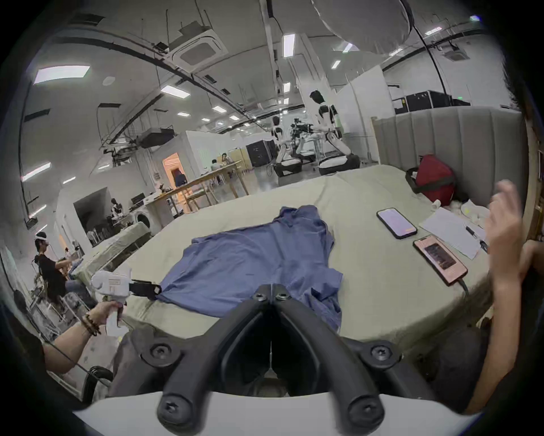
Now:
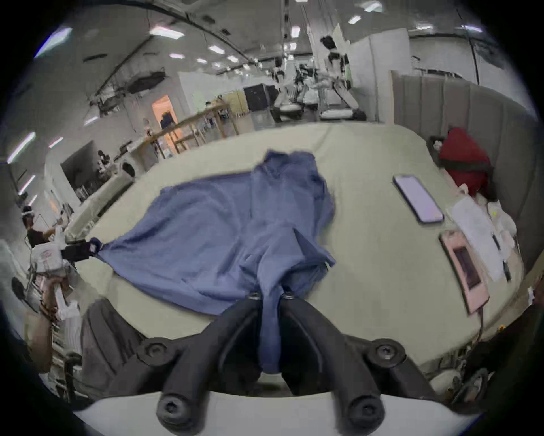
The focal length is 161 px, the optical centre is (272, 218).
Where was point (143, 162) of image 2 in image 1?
[158, 215]
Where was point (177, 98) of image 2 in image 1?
[185, 155]
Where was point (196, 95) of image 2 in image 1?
[203, 153]
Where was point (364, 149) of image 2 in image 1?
[354, 195]
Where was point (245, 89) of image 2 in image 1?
[247, 147]
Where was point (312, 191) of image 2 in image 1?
[318, 231]
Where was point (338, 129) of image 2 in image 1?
[333, 181]
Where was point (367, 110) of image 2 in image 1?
[359, 151]
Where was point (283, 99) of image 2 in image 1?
[284, 154]
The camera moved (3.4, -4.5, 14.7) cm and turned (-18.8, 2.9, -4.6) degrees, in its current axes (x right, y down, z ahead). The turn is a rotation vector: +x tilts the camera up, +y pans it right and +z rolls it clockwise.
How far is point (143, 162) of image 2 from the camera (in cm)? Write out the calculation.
In image 1: (158, 215)
Lens distortion: too large to triangulate
Depth ~ 201.9 cm
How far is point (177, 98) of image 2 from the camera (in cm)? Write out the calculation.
In image 1: (185, 155)
Lens distortion: too large to triangulate
Depth ~ 474.6 cm
